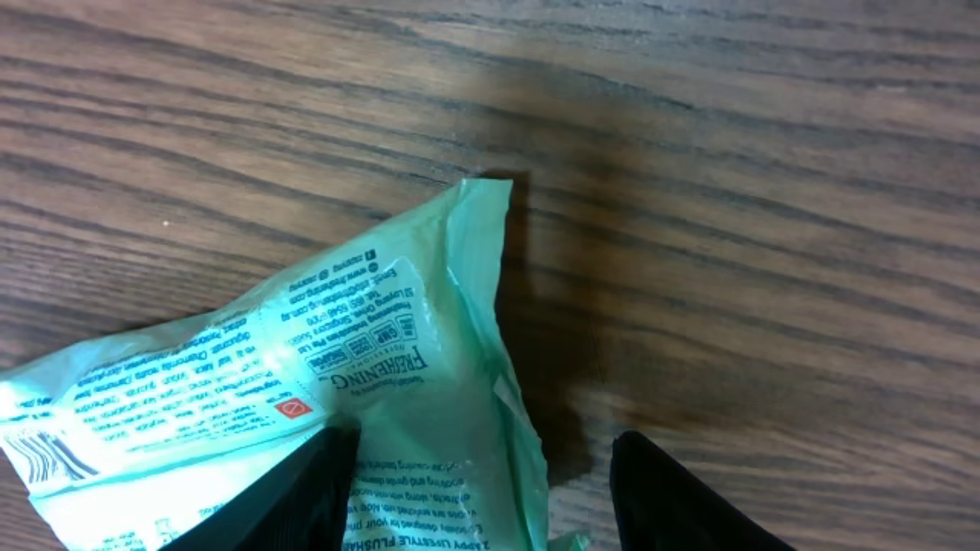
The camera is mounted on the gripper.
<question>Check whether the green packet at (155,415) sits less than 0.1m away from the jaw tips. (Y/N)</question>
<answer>Y</answer>
